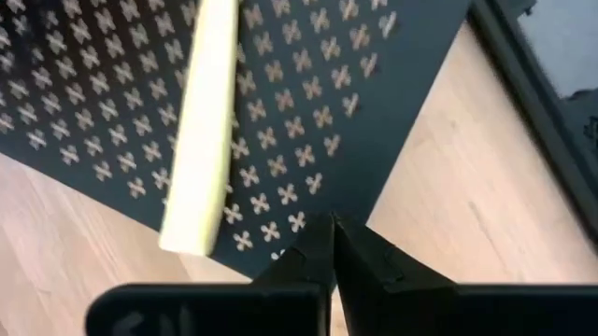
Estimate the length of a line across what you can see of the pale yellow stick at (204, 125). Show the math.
Real span ~ 2.0 cm
Edges: (179, 121), (231, 130)
Span in pixels = sqrt((231 - 179)**2 + (130 - 121)**2) = 53 px
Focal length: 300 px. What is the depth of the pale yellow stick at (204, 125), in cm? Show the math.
Distance = focal length * real span / span in pixels = 300 * 2.0 / 53 = 11.3 cm
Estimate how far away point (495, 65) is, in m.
0.230
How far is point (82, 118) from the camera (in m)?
0.120
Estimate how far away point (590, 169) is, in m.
0.214
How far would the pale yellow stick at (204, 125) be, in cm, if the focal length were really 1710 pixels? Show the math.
Distance = focal length * real span / span in pixels = 1710 * 2.0 / 53 = 64.5 cm
